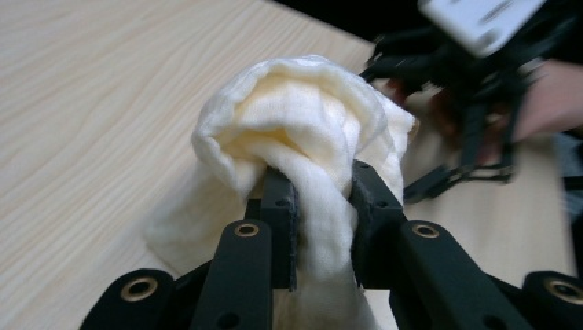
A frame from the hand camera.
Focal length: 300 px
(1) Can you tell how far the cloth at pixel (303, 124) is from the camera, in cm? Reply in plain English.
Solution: Seen from the camera, the cloth at pixel (303, 124) lies at a depth of 8.8 centimetres.
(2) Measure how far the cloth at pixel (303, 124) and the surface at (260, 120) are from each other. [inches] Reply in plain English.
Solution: The distance from the cloth at pixel (303, 124) to the surface at (260, 120) is 0.5 inches.
